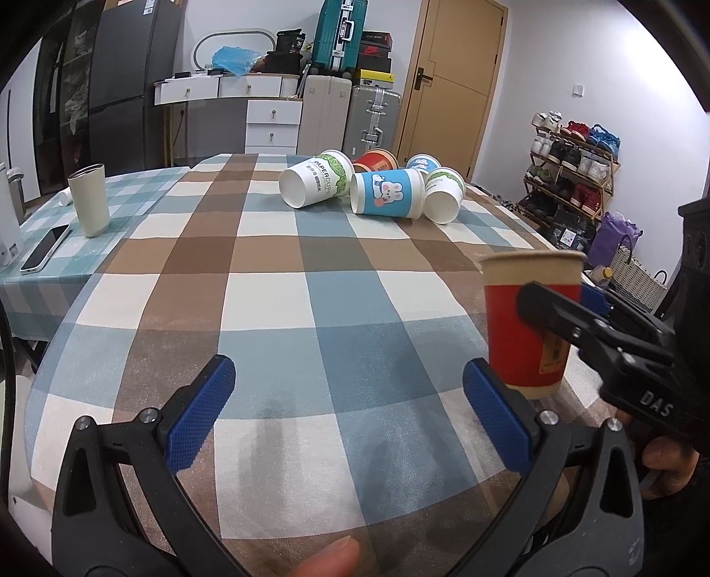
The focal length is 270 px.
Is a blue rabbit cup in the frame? yes
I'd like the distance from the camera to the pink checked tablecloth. not found
